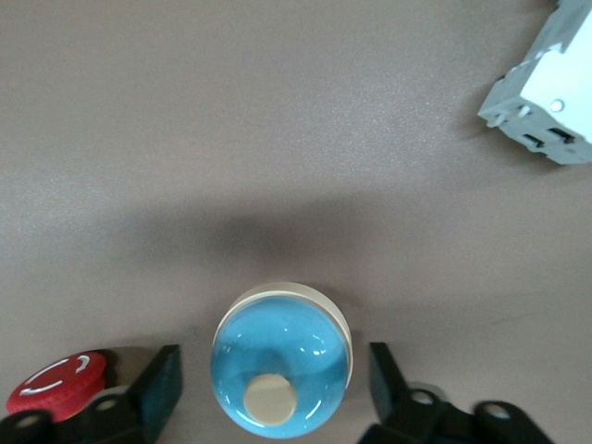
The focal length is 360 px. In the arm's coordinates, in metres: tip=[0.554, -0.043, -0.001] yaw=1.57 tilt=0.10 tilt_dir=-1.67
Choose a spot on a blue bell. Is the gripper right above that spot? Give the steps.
Blue bell: at (280, 362)
Where the gripper would land: (274, 353)
Gap right in the image ≈ 0.008 m
Gap up in the image ≈ 0.012 m (measured in the arm's xy plane; from this camera angle, the point appears below the landing spot)
Image right, in the arm's axes = (cos(yaw), sin(yaw)) = (cos(1.57), sin(1.57)) = (0.001, 1.000)
Image up, in the arm's axes = (-sin(yaw), cos(yaw)) = (-1.000, 0.001)
Move = gap right × image right + gap up × image up = 0.008 × (0.001, 1.000) + 0.012 × (-1.000, 0.001) = (-0.012, 0.008) m
New position = tip + move = (0.554, -0.043) + (-0.012, 0.008) = (0.542, -0.035) m
Length of the move = √((-0.012)² + 0.008²) = 0.014 m
Lined up (within 0.02 m)? 0.014 < 0.02, so yes
